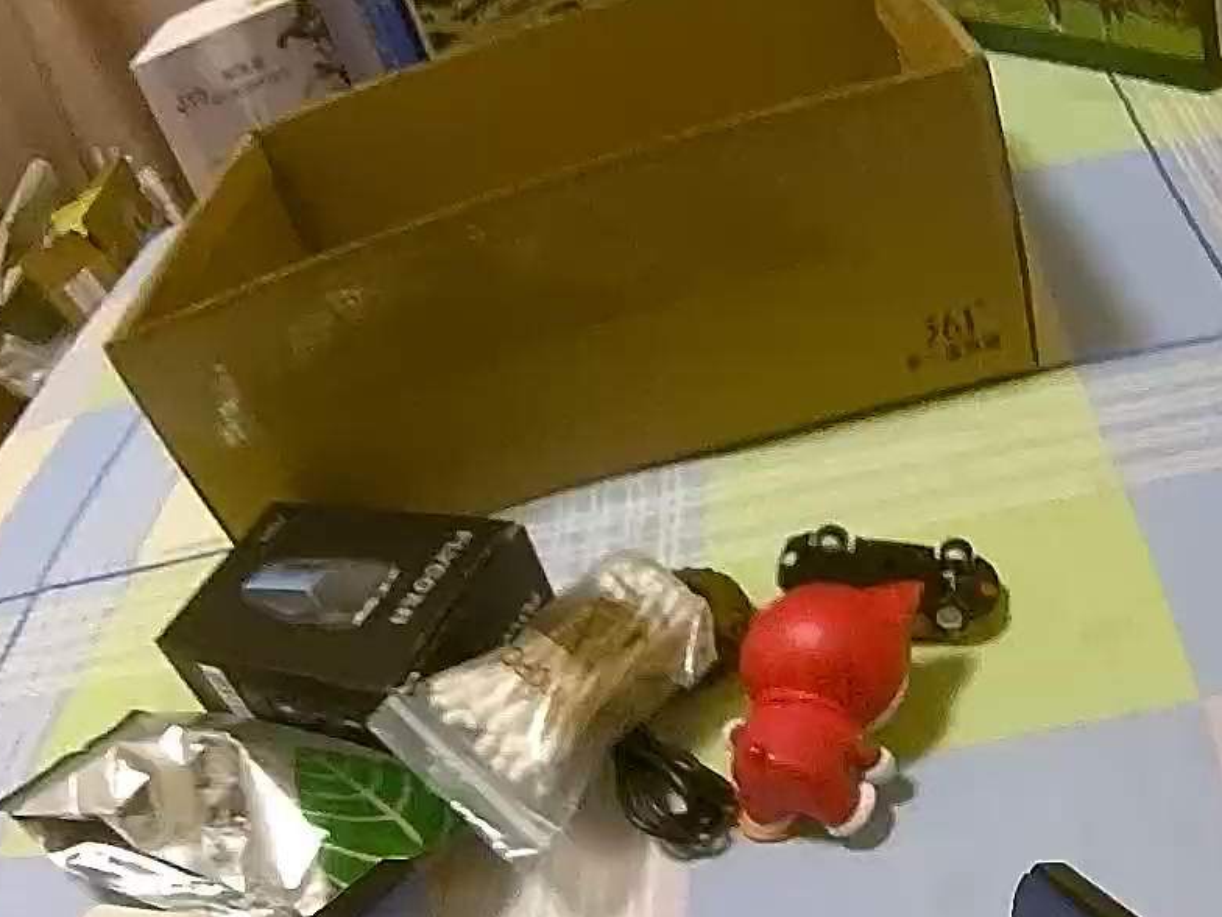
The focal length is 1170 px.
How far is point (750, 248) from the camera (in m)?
0.386
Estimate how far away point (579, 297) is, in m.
0.394
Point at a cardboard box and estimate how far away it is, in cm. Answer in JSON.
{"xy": [711, 211], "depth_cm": 37.4}
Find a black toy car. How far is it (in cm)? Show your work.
Pixel: (962, 590)
Edges: (783, 547), (1001, 602)
Size in the image = √((1001 - 783)² + (602 - 547)²) = 225 px
Physical size ≈ 6.9 cm
Distance from the camera = focal length · physical size / size in the image = 1170 · 6.9 / 225 = 35.9 cm
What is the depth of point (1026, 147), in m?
0.565
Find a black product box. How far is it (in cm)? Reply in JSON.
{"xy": [331, 604], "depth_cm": 37.6}
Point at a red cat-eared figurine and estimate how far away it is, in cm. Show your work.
Pixel: (823, 654)
Edges: (800, 819), (836, 585)
Size in the image = √((836 - 800)² + (819 - 585)²) = 237 px
Physical size ≈ 6.4 cm
Distance from the camera = focal length · physical size / size in the image = 1170 · 6.4 / 237 = 31.6 cm
